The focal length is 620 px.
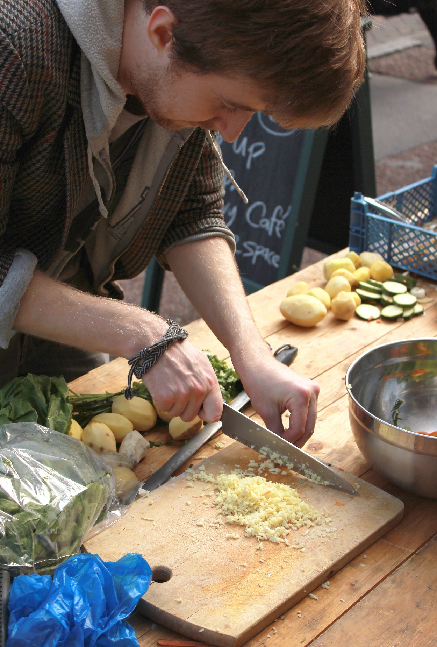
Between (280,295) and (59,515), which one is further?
(280,295)

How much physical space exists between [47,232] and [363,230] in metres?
1.43

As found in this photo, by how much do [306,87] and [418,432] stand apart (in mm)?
827

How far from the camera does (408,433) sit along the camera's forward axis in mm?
1297

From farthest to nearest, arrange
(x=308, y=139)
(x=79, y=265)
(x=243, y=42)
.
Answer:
1. (x=308, y=139)
2. (x=79, y=265)
3. (x=243, y=42)

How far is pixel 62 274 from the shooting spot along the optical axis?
6.23 ft

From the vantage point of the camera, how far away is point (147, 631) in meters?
1.16

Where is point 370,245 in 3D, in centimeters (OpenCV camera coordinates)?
(63, -32, 258)

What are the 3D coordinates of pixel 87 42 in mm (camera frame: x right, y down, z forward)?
(-266, -573, 1262)

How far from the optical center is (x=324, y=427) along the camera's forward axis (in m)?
1.70

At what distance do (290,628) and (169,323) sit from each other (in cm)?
72

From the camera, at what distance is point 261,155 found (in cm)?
350

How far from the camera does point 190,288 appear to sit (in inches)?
72.8

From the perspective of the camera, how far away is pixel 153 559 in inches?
49.4

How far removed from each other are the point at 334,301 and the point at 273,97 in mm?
1095

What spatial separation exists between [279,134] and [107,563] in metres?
2.75

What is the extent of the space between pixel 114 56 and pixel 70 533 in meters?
0.98

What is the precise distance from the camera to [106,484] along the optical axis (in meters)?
1.36

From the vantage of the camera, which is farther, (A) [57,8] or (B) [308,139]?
(B) [308,139]

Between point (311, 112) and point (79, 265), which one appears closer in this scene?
point (311, 112)

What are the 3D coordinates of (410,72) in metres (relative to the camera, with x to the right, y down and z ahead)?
(2.98, -3.88, 9.58)

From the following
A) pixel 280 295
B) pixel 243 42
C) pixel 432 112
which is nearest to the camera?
pixel 243 42

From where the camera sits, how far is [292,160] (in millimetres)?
3340
